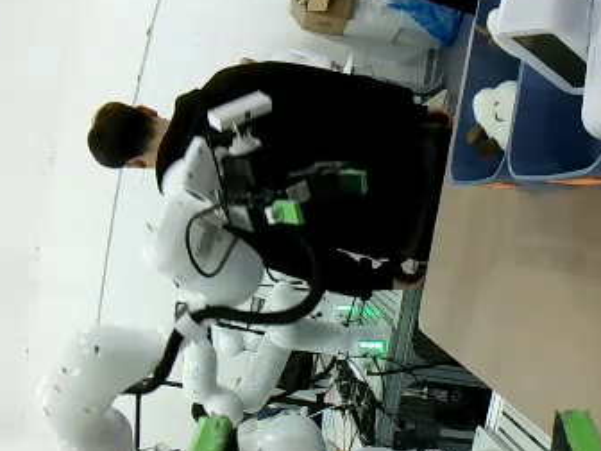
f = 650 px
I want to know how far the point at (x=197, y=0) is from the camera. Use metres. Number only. 5.141
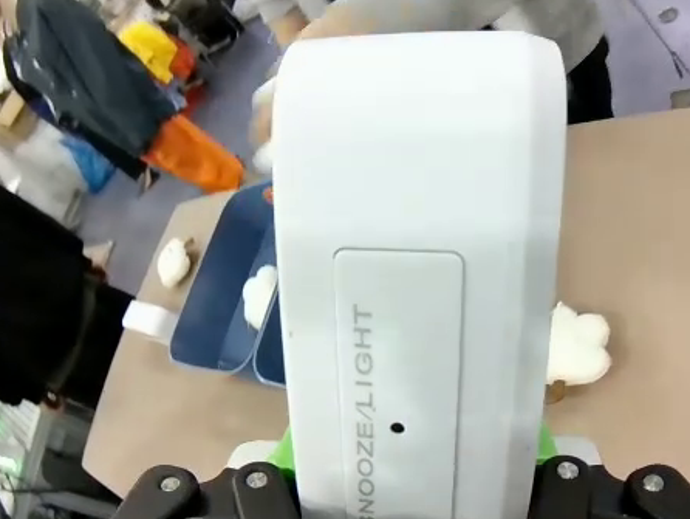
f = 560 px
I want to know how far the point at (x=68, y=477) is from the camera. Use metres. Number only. 1.810
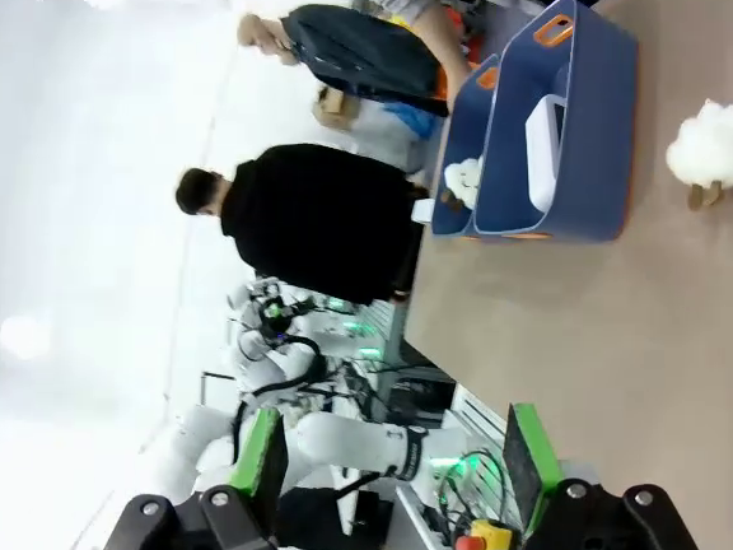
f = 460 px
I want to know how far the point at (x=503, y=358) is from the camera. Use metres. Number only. 0.630
